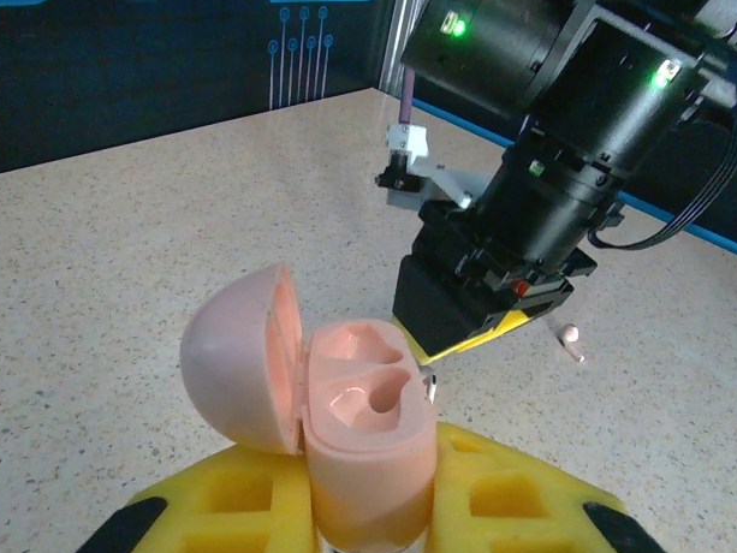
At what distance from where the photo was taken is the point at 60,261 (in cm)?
37.1

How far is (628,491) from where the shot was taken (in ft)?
0.998

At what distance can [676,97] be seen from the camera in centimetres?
19.3

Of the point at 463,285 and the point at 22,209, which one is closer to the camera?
the point at 463,285

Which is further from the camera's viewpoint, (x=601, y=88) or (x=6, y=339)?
(x=6, y=339)

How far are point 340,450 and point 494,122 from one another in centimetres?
80.6

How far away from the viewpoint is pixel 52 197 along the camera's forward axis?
0.431 m

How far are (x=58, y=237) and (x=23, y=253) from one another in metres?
0.029

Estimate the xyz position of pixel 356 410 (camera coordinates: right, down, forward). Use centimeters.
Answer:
(-0.2, 2.2, 7.7)

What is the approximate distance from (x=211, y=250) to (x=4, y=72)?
0.244 metres

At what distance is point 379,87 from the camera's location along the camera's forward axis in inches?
33.52

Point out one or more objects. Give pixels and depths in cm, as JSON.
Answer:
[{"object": "pale pink charging case", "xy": [373, 453], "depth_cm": 6.2}]

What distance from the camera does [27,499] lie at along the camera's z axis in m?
0.237

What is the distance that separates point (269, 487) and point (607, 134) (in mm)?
200

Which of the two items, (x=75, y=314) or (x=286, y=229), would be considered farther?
(x=286, y=229)

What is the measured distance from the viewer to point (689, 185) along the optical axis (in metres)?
0.647

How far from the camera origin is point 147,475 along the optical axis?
257 millimetres

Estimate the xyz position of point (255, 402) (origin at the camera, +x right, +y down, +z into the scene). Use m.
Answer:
(-0.015, 0.017, 0.062)
